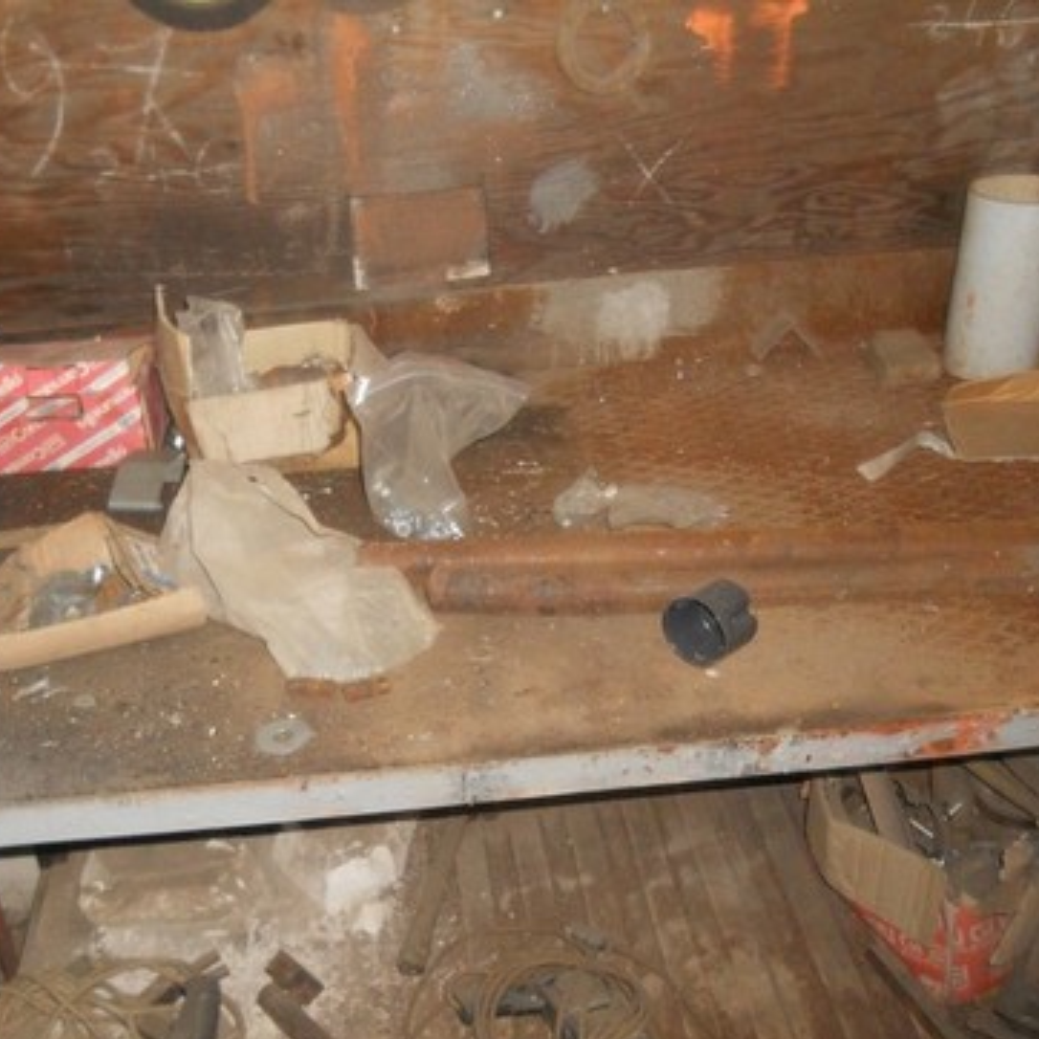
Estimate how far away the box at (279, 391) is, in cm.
152.4
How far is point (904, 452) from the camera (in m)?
1.383
